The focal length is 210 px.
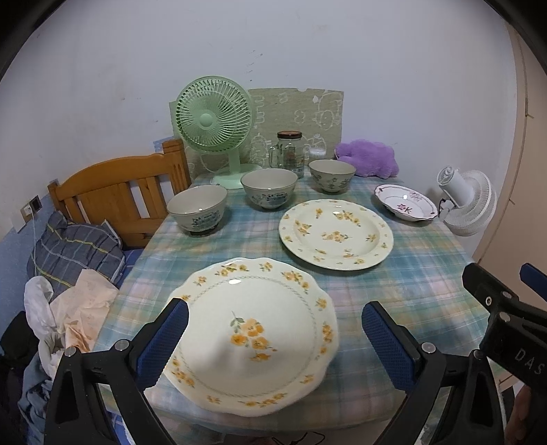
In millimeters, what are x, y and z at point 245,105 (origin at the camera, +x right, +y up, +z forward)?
(-66, 276, 444)

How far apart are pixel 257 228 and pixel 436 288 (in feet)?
1.170

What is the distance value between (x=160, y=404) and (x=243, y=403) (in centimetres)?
10.7

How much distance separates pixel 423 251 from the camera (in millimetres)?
342

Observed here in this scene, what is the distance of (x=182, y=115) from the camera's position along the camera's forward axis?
452mm

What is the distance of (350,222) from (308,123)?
1.361 feet

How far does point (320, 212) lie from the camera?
1.404 feet

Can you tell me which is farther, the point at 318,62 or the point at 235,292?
the point at 318,62

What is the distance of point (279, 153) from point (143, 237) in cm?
75.3

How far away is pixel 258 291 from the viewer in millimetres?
279

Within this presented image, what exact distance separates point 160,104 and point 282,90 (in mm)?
429

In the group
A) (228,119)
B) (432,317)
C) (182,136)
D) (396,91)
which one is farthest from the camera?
(396,91)

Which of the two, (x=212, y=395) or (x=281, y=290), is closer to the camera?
(x=212, y=395)

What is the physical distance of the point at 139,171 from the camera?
2.294 ft

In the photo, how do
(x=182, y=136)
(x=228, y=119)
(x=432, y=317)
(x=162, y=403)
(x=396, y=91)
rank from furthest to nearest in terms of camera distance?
(x=396, y=91) > (x=182, y=136) > (x=228, y=119) > (x=432, y=317) > (x=162, y=403)

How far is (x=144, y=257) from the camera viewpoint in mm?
359

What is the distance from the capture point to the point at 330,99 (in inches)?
23.77

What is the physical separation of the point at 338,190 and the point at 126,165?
784mm

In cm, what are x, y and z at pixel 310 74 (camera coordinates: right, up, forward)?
(11.6, 47.9, 56.0)

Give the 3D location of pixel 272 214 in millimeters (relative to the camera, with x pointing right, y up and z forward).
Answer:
(-3, 18, 469)

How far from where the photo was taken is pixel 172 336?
81 mm

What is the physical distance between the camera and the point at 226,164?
2.402 ft
